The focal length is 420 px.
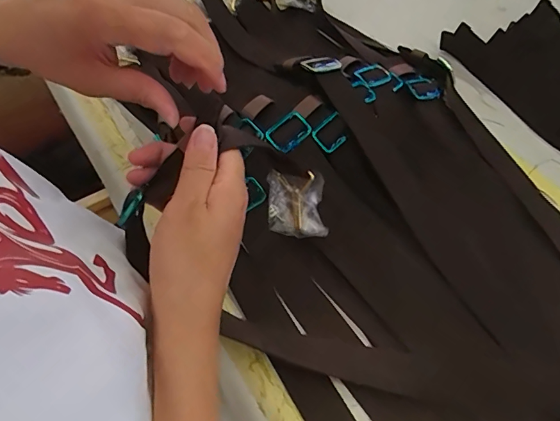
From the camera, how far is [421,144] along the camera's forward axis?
48.2 centimetres

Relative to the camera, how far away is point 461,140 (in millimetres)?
507

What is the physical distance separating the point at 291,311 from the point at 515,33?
531 mm

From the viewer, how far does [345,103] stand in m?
0.46

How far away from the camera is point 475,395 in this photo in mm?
329

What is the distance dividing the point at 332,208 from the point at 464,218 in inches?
5.40

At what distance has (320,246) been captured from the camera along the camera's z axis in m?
0.41

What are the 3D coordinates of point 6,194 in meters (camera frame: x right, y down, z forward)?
(-0.165, -0.010, 0.253)

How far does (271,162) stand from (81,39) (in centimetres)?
18.4

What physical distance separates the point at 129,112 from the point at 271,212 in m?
0.24

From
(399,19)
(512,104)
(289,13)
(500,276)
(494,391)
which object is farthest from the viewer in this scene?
(399,19)

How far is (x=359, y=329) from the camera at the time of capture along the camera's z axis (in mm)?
367

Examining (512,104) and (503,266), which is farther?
(512,104)

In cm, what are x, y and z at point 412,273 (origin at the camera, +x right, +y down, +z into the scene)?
(12.5, 5.9, 39.8)

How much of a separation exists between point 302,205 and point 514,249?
21.4 cm

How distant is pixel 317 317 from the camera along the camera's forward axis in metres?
0.37

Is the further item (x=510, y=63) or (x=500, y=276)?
(x=510, y=63)

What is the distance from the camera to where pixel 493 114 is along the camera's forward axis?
552 millimetres

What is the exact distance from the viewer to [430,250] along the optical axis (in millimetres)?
412

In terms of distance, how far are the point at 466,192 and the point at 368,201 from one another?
108 millimetres

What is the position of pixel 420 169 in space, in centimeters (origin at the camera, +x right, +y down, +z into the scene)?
(15.2, -4.4, 45.5)

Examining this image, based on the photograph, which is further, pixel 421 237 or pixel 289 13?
pixel 289 13

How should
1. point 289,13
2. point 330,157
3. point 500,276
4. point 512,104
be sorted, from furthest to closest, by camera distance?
point 289,13 → point 512,104 → point 330,157 → point 500,276
